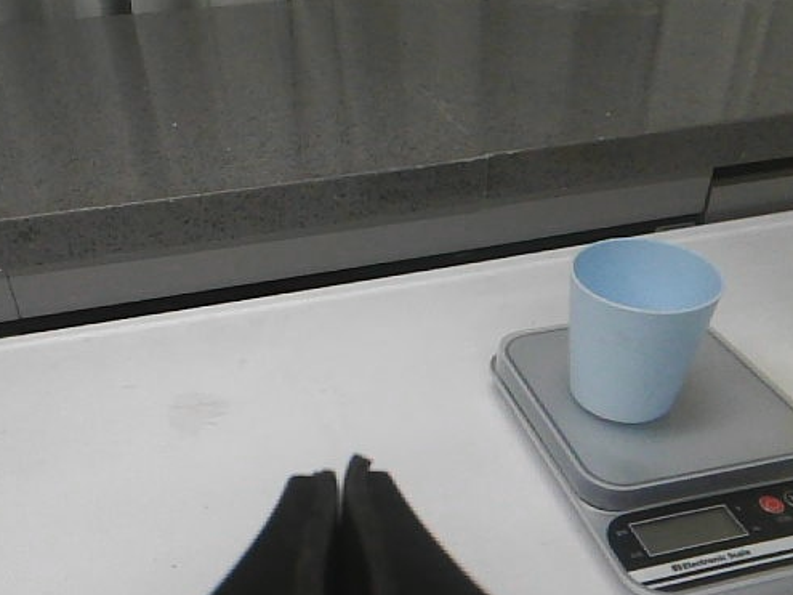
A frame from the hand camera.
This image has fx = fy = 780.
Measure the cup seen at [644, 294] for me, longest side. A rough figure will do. Around 0.10 metres
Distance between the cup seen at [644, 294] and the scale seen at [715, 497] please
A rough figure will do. Around 0.12 metres
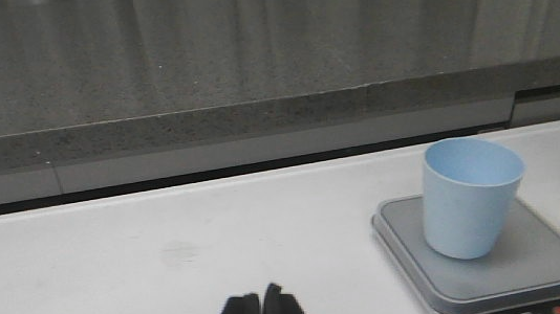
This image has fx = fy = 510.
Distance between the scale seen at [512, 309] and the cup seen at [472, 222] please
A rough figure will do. Around 0.08 metres
